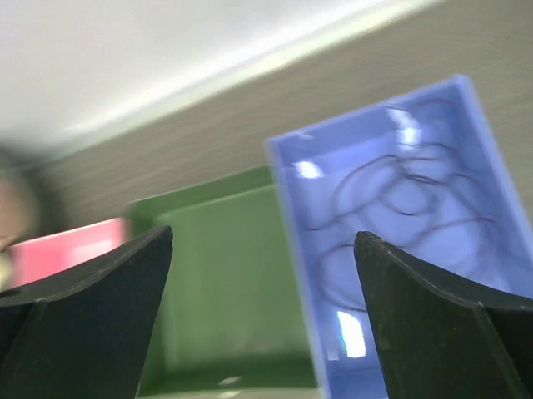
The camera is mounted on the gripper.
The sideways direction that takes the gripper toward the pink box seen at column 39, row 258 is left.
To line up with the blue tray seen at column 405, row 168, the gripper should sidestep right.
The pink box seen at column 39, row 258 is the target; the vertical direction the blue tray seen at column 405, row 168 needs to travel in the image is down.
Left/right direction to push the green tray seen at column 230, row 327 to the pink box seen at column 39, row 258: left.
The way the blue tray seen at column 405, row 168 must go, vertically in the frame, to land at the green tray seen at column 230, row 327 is down.
